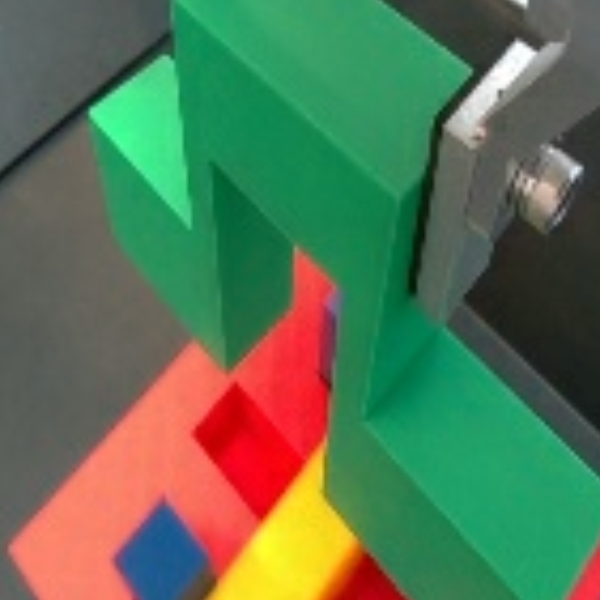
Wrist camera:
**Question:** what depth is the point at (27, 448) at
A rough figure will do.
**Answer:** 42 centimetres

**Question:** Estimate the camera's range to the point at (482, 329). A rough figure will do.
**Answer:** 45 centimetres

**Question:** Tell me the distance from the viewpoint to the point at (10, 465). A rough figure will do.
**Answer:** 41 centimetres

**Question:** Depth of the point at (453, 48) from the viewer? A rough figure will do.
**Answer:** 41 centimetres

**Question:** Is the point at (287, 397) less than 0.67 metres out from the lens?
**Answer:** yes

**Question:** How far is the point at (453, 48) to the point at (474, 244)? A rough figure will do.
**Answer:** 31 centimetres

